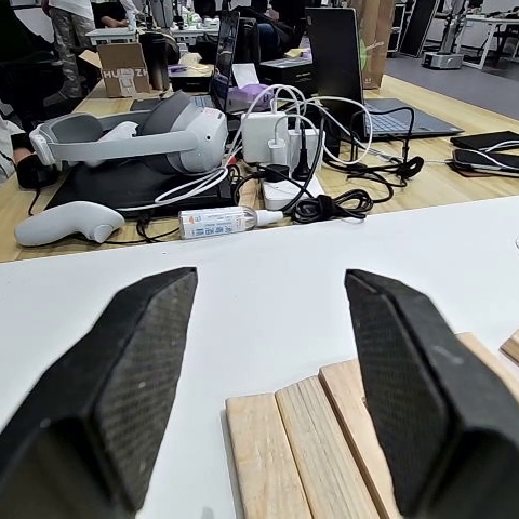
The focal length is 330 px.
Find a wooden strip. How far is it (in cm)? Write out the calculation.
Location: (271, 492)
Endpoints: (236, 465), (291, 453)
Size in the image = √((291 - 236)² + (465 - 453)²) = 56 px
Physical size ≈ 3.5 cm
Distance = focal length × physical size / size in the image = 330 × 3.5 / 56 = 20.6 cm
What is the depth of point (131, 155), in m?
0.463
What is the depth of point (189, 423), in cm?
24.2
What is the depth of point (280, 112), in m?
0.535
